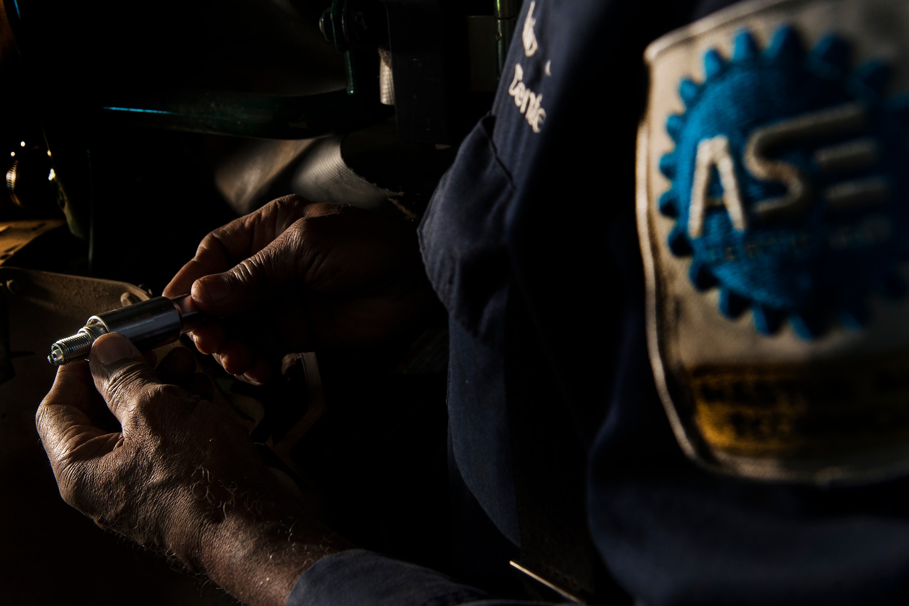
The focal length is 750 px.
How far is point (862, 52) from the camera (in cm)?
16.7
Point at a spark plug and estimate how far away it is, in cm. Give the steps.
Position in the image: (132, 326)
Edges: (51, 349), (200, 311)
Size in pixels = sqrt((200 - 51)**2 + (349 - 311)**2) = 154 px
Physical size ~ 7.5 cm
Depth = focal length * physical size / size in pixels = 750 * 7.5 / 154 = 36.5 cm
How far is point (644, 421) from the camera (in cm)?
20.1
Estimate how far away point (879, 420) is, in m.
0.173
